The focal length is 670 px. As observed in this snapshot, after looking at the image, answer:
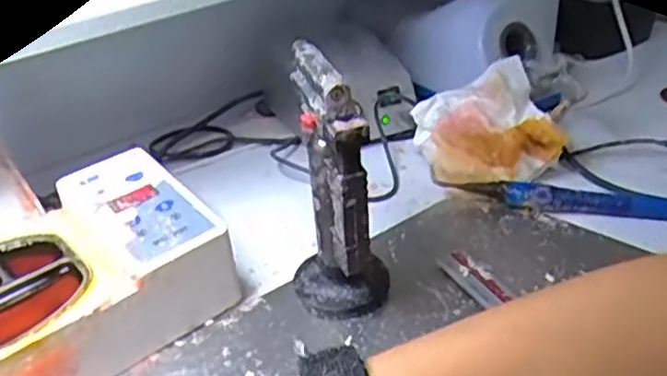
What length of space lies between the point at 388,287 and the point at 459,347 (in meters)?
0.189

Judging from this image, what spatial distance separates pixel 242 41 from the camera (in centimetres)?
63.2

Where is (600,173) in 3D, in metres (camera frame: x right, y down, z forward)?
(0.210, -0.011, 0.526)

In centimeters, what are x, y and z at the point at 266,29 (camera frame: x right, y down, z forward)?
(-6.3, -15.1, 63.3)

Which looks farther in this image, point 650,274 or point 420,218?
point 420,218

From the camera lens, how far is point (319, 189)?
0.378 m

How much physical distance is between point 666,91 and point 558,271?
31.0 centimetres

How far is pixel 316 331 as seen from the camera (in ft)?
1.291

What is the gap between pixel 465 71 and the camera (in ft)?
1.984

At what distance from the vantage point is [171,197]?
416 millimetres

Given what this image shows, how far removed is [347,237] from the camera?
370 millimetres

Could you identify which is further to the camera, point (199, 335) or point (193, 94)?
point (193, 94)

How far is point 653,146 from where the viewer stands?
0.539m

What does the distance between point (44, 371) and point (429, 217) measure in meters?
0.277

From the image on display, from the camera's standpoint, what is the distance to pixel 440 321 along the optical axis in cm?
39.7

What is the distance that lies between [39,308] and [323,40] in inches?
13.42

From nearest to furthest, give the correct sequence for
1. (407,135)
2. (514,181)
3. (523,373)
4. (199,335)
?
(523,373)
(199,335)
(514,181)
(407,135)

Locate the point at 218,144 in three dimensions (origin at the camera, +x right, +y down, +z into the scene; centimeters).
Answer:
(-10.4, -4.0, 60.3)

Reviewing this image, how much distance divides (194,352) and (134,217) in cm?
8.8

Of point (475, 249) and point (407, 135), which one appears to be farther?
point (407, 135)

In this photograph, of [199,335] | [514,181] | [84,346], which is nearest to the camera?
[84,346]

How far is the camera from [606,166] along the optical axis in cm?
54.0

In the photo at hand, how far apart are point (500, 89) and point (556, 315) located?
351 millimetres
